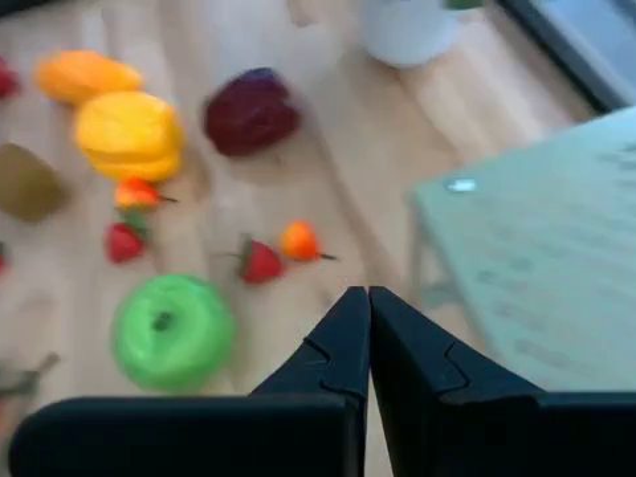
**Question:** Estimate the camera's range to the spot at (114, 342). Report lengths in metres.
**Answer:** Roughly 0.28 m.

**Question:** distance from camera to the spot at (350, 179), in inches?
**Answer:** About 15 in.

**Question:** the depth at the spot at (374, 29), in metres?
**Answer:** Roughly 0.39 m.

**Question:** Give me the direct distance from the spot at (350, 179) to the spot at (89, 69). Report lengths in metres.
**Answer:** Close to 0.28 m.

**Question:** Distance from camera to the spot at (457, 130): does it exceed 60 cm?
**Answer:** no

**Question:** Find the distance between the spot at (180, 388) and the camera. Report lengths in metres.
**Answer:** 0.28 m from the camera.

